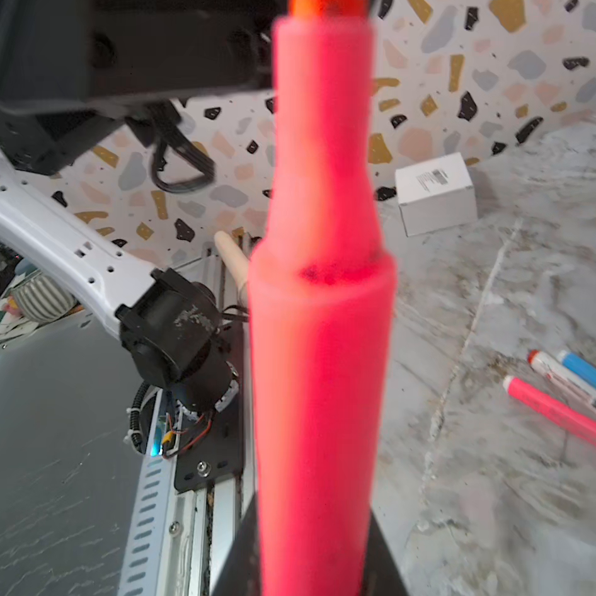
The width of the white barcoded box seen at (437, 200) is 9.0 centimetres.
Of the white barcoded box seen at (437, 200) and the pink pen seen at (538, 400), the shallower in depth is the pink pen.
